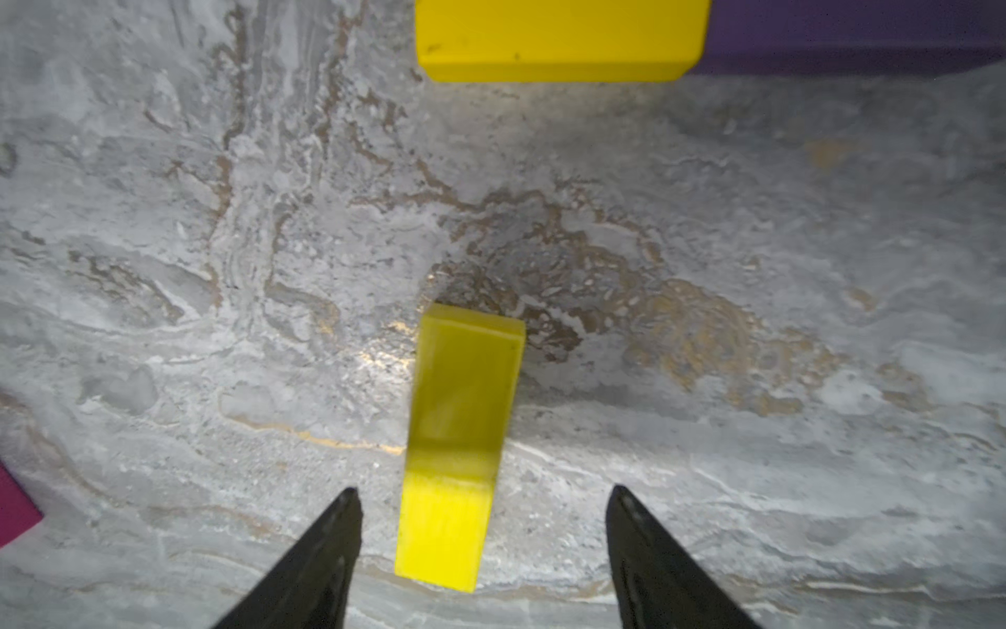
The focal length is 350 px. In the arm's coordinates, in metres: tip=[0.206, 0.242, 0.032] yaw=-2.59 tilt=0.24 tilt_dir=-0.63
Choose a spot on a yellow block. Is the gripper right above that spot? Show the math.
Yellow block: pixel (469, 350)
Going straight down, the gripper lands at: (492, 479)
Gap right in the picture ≈ -0.007 m
Gap up in the picture ≈ 0.038 m
Picture right, in the arm's axes = (cos(yaw), sin(yaw)) = (cos(-2.59), sin(-2.59)) = (-0.852, -0.524)
Picture up, in the arm's axes = (-sin(yaw), cos(yaw)) = (0.524, -0.852)
Move = gap right × picture right + gap up × picture up = -0.007 × (-0.852, -0.524) + 0.038 × (0.524, -0.852) = (0.026, -0.029) m
New position = tip + move = (0.206, 0.242) + (0.026, -0.029) = (0.232, 0.213) m
Length of the move = √(0.026² + (-0.029)²) = 0.039 m
Lined up (within 0.02 m)? 0.039 ≥ 0.02, so no
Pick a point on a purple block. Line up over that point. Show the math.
Purple block: pixel (766, 35)
Going straight down, the gripper lands at: (492, 479)
Gap right in the picture ≈ 0.056 m
Gap up in the picture ≈ 0.106 m
Picture right, in the arm's axes = (cos(yaw), sin(yaw)) = (cos(-2.59), sin(-2.59)) = (-0.852, -0.524)
Picture up, in the arm's axes = (-sin(yaw), cos(yaw)) = (0.524, -0.852)
Move = gap right × picture right + gap up × picture up = 0.056 × (-0.852, -0.524) + 0.106 × (0.524, -0.852) = (0.008, -0.120) m
New position = tip + move = (0.206, 0.242) + (0.008, -0.120) = (0.214, 0.122) m
Length of the move = √(0.008² + (-0.120)²) = 0.120 m
Lined up already (within 0.02 m)? 0.120 ≥ 0.02, so no
